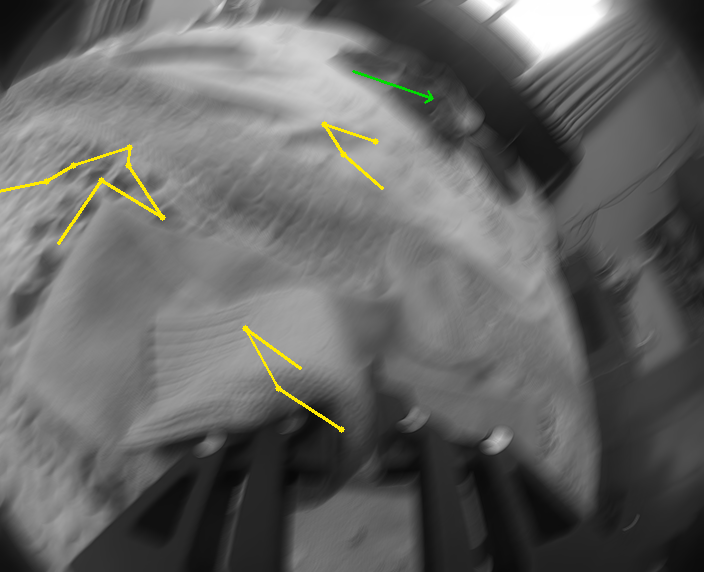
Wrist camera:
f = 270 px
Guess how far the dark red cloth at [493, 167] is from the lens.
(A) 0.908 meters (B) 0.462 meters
A
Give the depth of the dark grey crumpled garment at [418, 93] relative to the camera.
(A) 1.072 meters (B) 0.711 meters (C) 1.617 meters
B
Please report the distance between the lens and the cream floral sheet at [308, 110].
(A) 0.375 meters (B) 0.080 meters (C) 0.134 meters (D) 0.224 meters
A
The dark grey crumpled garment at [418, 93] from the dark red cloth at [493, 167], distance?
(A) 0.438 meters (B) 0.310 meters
A
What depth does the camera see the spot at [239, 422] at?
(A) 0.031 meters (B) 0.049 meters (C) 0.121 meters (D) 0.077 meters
D
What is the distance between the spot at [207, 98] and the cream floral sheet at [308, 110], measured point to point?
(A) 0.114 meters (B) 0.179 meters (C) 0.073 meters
B
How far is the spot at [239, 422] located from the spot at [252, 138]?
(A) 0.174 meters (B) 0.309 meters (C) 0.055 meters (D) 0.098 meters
B
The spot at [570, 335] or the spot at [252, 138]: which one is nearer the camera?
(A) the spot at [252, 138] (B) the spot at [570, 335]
A
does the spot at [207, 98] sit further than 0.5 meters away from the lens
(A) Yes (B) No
B
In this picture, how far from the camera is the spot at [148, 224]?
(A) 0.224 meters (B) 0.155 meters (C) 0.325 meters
B
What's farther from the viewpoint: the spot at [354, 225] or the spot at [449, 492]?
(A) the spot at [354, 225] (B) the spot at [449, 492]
A
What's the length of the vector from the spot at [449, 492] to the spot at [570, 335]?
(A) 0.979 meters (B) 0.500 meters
A
